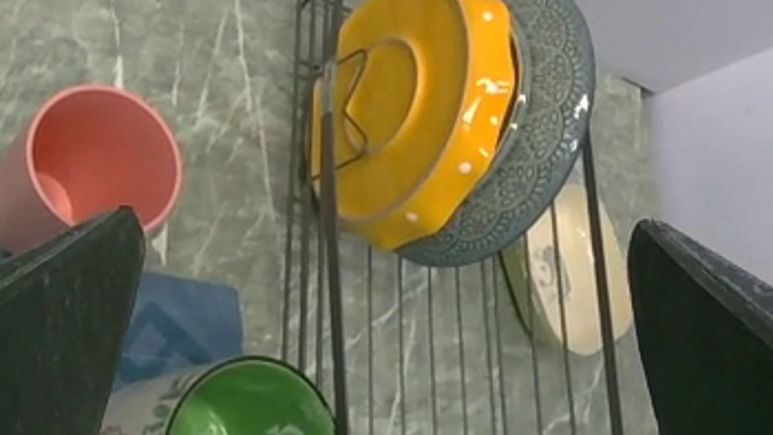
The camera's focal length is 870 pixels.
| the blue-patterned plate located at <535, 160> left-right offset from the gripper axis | 7 cm right |
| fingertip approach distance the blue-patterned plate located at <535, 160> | 24 cm |
